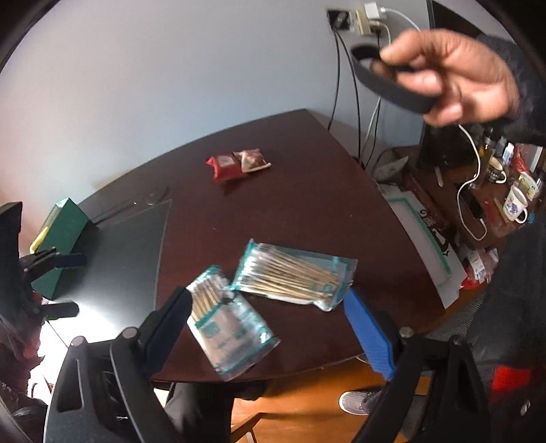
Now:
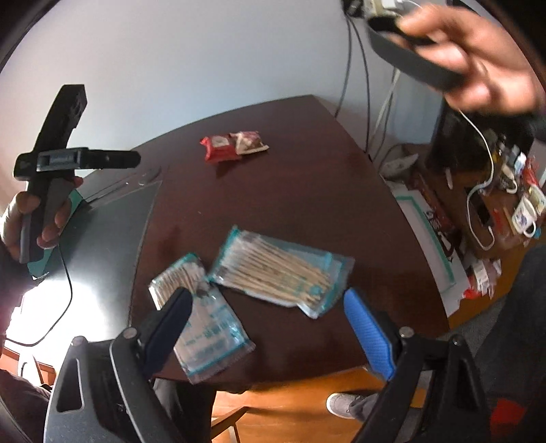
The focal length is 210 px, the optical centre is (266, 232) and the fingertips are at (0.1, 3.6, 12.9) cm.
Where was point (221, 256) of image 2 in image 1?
[242, 267]
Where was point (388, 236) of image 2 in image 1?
[384, 239]
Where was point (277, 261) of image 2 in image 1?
[291, 267]
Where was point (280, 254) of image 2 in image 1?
[293, 260]
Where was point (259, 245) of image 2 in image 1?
[274, 254]
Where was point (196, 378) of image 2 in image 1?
[229, 376]
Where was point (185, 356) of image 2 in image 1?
[217, 358]
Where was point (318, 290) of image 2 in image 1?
[329, 288]
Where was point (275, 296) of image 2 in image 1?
[292, 297]
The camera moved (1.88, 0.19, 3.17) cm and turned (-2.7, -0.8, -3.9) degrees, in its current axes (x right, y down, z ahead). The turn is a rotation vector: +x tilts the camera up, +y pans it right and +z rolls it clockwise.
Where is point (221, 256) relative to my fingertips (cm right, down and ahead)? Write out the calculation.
In image 1: (242, 267)
Lens distortion: small
Corrected for the turn = (242, 267) rotated by (2.7, 0.8, 3.9) degrees = (243, 255)
Shift in x = 243 - 221 = 22 px
Pixels from centre = 243 - 266 = -23 px
Depth = (focal length * move right - pixels from centre * move ahead) / shift = (210 * 1.88 - (-23) * 3.17) / 22 = (394.8 - (-72.91)) / 22 = 467.71 / 22 = 21.3 cm
Right of the camera = (x - centre x) * depth / focal length = (221 - 266) * 21.3 / 210 = -4.6 cm
Down from the camera = (y - centre y) * depth / focal length = (256 - 232) * 21.3 / 210 = 2.4 cm
Offset = (right, down, depth) - fingertips = (-4.6, 2.4, 21.3) - (0.1, 3.6, 12.9) = (-4.7, -1.2, 8.4) cm
If I closed now, would that point be between the fingertips? no
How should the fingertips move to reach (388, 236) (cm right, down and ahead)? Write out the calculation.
In image 1: (384, 239)
Lens distortion: too large to triangulate
Depth by eye ~ 20.4 cm
Right of the camera ~ 13.4 cm
Down from the camera ~ 0.4 cm
Offset = (right, down, depth) - fingertips = (13.4, 0.4, 20.4) - (0.1, 3.6, 12.9) = (13.3, -3.2, 7.5) cm
If I closed now, would that point be between the fingertips? no
